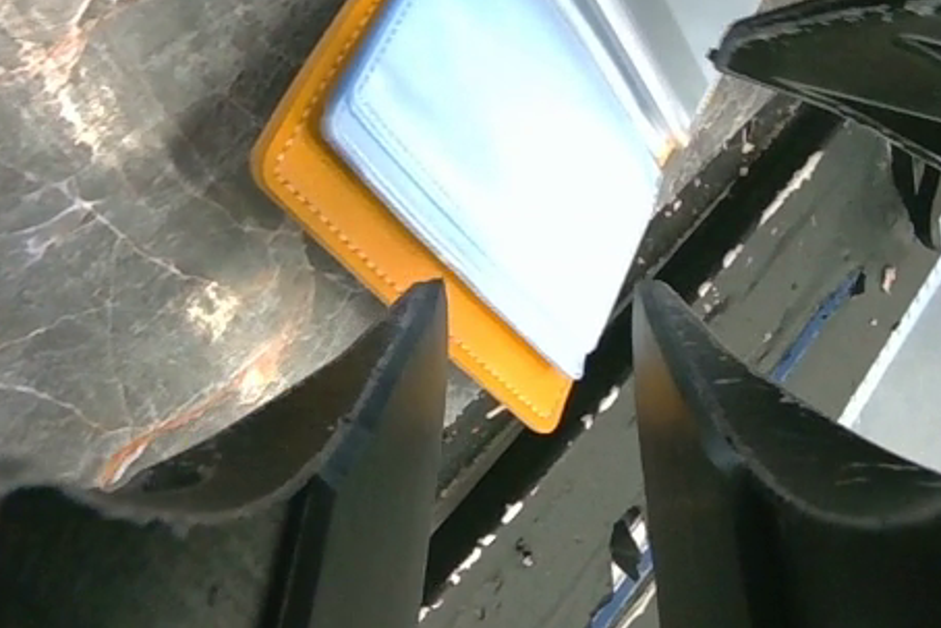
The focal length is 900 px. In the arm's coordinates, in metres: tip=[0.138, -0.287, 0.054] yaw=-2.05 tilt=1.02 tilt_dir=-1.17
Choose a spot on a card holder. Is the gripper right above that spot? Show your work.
Card holder: pixel (307, 177)
Going straight down, the gripper lands at: (413, 268)
Error right in the picture ≈ -0.021 m
Error up in the picture ≈ 0.019 m
Picture right, in the arm's axes = (cos(yaw), sin(yaw)) = (cos(-2.05), sin(-2.05)) = (-0.461, -0.887)
Picture up, in the arm's axes = (-sin(yaw), cos(yaw)) = (0.887, -0.461)
Move = error right × picture right + error up × picture up = -0.021 × (-0.461, -0.887) + 0.019 × (0.887, -0.461) = (0.027, 0.010) m
Target = tip + move = (0.138, -0.287) + (0.027, 0.010) = (0.165, -0.277) m
Distance to move = √(0.027² + 0.010²) = 0.029 m
Lined up (within 0.02 m)? 0.029 ≥ 0.02, so no
